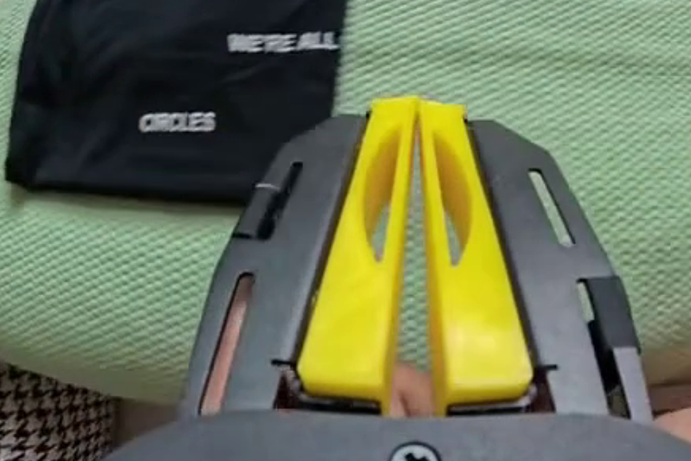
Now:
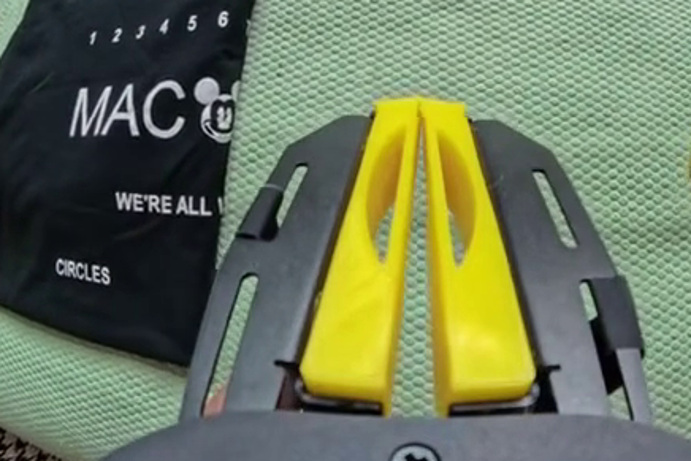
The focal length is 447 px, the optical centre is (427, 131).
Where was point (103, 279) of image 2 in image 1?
[205, 126]
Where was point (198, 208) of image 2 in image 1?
[324, 42]
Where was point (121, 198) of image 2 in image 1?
[234, 40]
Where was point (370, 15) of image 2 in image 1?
out of view
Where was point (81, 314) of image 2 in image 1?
[170, 171]
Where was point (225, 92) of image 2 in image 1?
out of view
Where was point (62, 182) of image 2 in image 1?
[159, 35]
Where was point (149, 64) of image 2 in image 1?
out of view
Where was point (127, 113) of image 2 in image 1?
out of view
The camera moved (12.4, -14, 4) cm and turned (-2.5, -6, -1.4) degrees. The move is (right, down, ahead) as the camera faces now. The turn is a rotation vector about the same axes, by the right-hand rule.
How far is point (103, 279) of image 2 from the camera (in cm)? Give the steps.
Same point in image 1: (205, 126)
Lens distortion: too large to triangulate
Depth by eye ≈ 28.9 cm
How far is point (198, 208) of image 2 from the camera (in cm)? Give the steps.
Same point in image 1: (324, 42)
Lens distortion: too large to triangulate
Depth by eye ≈ 29.9 cm
